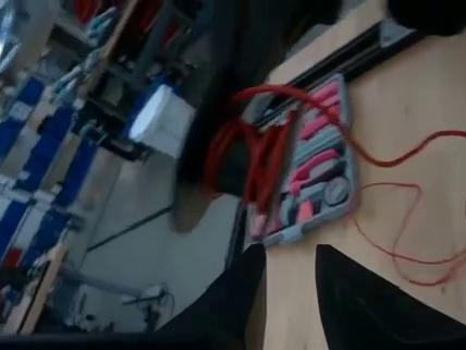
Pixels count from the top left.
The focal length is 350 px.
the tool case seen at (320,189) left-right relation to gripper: right
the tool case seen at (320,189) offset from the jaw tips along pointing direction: 14.5 in
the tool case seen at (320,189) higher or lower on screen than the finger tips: higher
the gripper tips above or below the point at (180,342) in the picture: above
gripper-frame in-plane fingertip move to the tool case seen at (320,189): right: 2.7 in, down: 3.9 in
